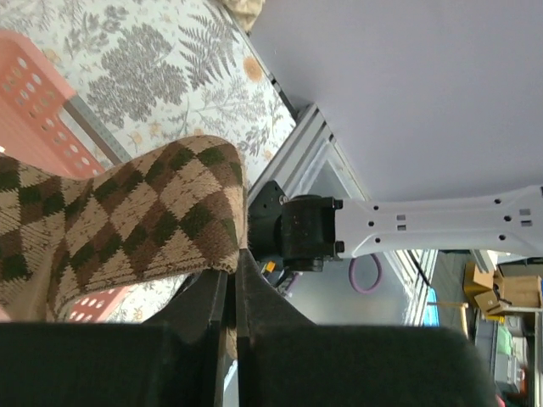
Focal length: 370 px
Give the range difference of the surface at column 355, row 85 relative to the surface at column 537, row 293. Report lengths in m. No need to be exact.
-3.05 metres
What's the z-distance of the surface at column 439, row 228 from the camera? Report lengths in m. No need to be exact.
0.37 metres
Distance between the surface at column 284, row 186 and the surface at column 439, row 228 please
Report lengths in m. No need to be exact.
0.27 metres
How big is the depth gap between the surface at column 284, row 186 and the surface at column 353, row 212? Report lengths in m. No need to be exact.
0.20 metres
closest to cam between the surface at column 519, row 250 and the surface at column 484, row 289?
The surface at column 519, row 250
